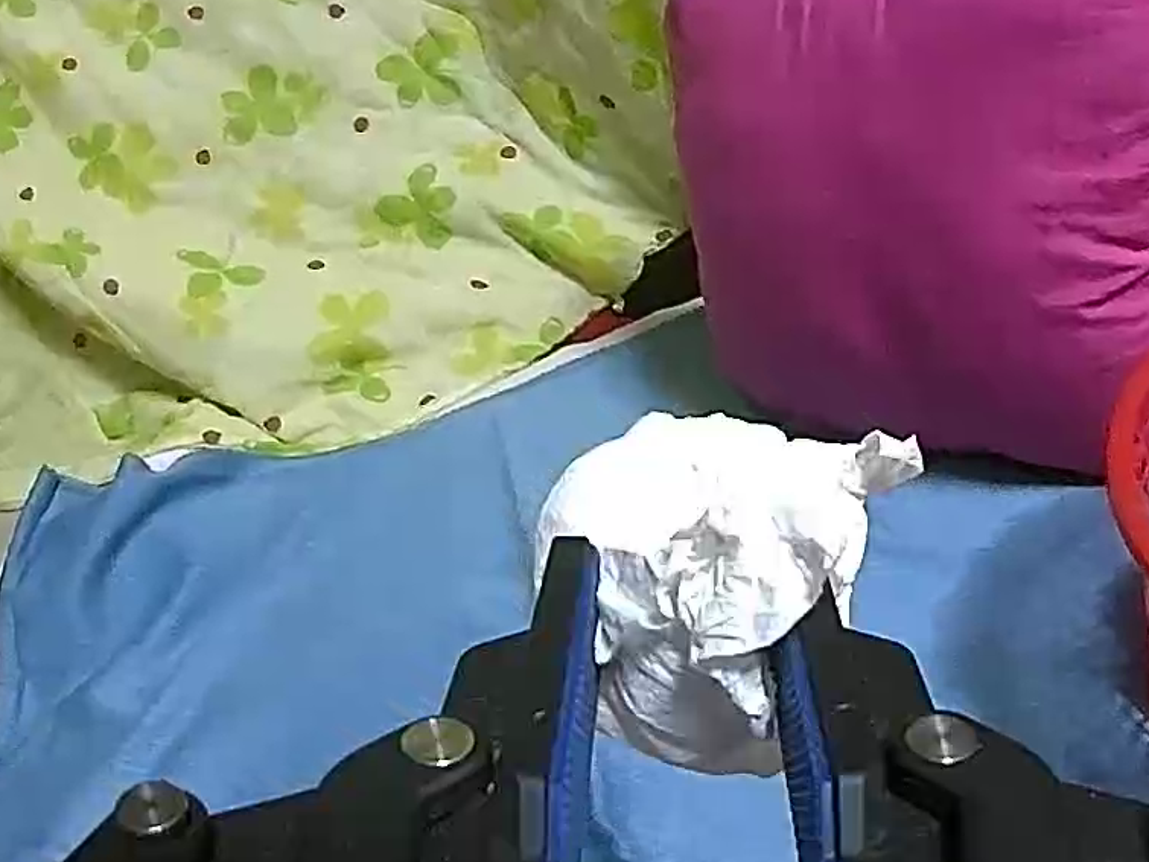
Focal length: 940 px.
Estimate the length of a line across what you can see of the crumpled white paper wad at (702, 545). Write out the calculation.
Real span ≈ 5.5 cm
Edges: (609, 734), (763, 423)
Span in pixels = √((763 − 609)² + (734 − 423)²) = 347 px
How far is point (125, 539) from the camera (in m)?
0.688
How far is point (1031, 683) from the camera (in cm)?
39.3
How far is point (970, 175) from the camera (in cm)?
44.9
